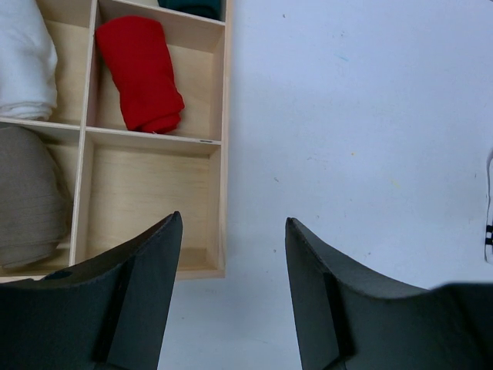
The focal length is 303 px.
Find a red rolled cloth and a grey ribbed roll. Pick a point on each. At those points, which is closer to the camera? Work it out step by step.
Red rolled cloth: pixel (143, 73), depth: about 24.4 cm
Grey ribbed roll: pixel (27, 200), depth: about 20.7 cm
Comparison: 20.7 < 24.4
Closer to the camera: grey ribbed roll
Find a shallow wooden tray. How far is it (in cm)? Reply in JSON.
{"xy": [223, 154], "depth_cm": 25.9}
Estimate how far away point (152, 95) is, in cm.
24.9
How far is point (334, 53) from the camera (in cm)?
36.5
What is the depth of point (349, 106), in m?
0.36
